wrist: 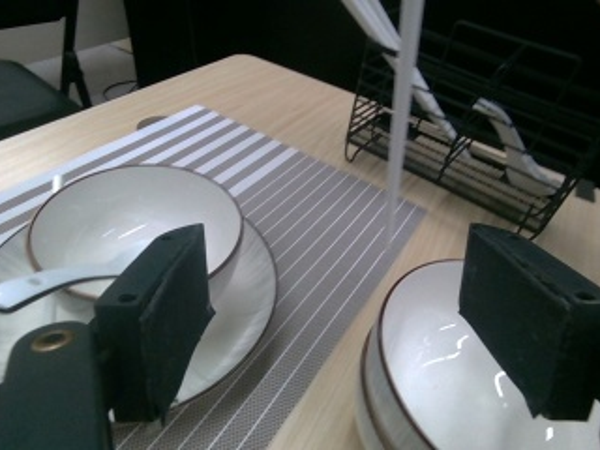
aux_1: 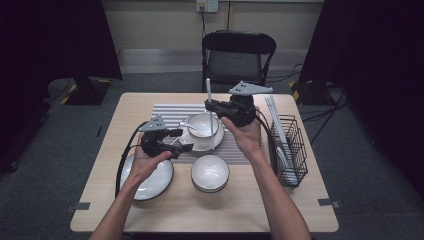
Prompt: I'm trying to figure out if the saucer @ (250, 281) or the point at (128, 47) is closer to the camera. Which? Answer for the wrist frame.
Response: the saucer @ (250, 281)

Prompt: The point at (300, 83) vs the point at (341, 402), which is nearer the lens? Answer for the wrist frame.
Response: the point at (341, 402)

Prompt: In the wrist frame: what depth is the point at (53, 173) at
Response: 36.7 centimeters

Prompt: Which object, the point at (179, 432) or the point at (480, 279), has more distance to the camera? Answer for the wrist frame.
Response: the point at (179, 432)

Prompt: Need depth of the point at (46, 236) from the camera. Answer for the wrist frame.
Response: 22.4 centimeters

